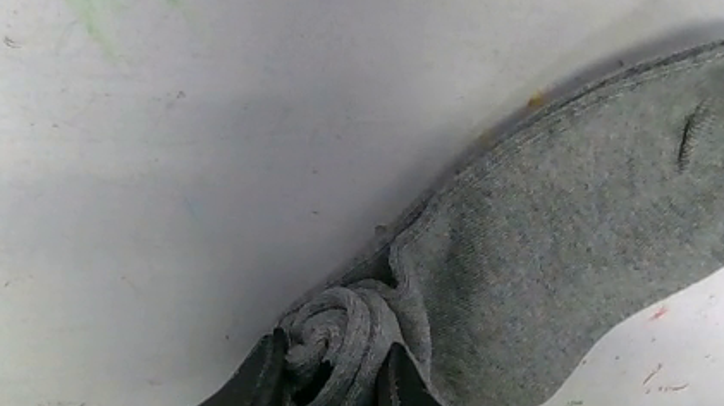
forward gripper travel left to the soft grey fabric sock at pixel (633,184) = 4.1 cm.
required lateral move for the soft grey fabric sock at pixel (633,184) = Right.
